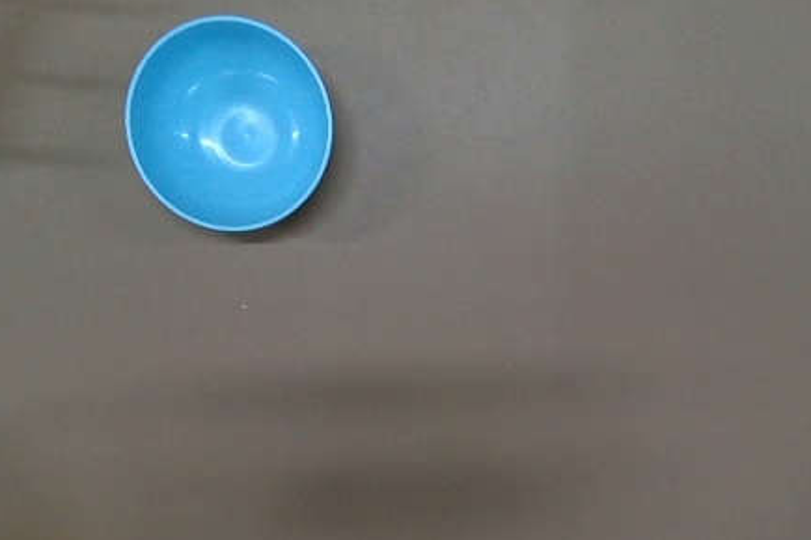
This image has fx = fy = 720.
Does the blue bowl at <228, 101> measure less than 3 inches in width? no
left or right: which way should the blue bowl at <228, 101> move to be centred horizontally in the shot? right
